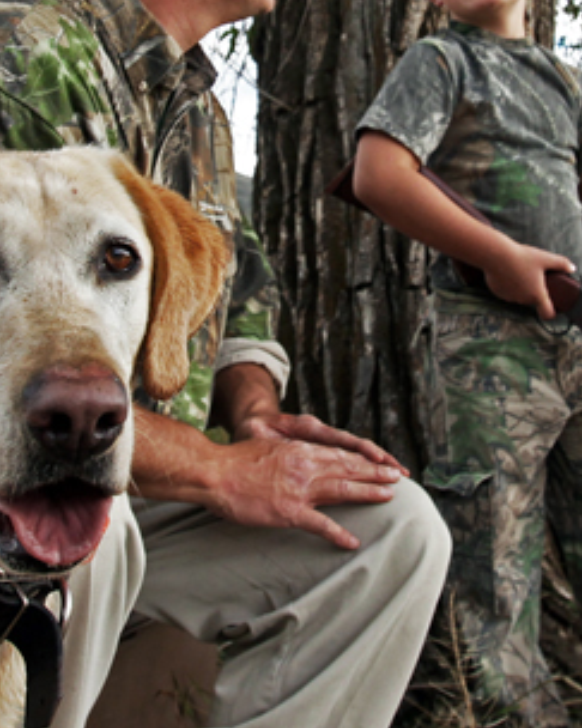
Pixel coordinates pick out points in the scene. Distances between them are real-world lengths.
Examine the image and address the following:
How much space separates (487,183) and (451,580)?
3.54 ft

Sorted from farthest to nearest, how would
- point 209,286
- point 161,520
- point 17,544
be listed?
point 161,520 → point 209,286 → point 17,544

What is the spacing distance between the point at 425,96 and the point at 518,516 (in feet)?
3.74

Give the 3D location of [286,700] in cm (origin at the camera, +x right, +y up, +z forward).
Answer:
(-1, -65, 206)

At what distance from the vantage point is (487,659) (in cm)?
261

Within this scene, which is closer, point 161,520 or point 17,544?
point 17,544

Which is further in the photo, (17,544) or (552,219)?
(552,219)

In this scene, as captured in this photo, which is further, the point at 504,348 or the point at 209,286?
the point at 504,348

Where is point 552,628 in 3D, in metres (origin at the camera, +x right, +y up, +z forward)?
(0.81, -0.81, 3.20)

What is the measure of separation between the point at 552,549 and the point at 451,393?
83 cm

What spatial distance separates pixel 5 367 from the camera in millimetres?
1337

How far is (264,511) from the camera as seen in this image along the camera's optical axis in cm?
209

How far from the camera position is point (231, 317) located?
2.62 metres

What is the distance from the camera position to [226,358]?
2.55 m

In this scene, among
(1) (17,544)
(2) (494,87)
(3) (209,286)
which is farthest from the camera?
(2) (494,87)

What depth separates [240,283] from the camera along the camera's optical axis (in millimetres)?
2630

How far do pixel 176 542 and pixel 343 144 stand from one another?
1.50 m

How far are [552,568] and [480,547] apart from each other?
2.32 ft

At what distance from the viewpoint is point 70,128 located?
6.42 feet

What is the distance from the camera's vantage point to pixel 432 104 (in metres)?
2.61

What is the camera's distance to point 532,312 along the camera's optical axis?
105 inches

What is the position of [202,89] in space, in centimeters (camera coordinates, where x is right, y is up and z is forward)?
(-24, 73, 254)

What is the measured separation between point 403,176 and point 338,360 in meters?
0.89
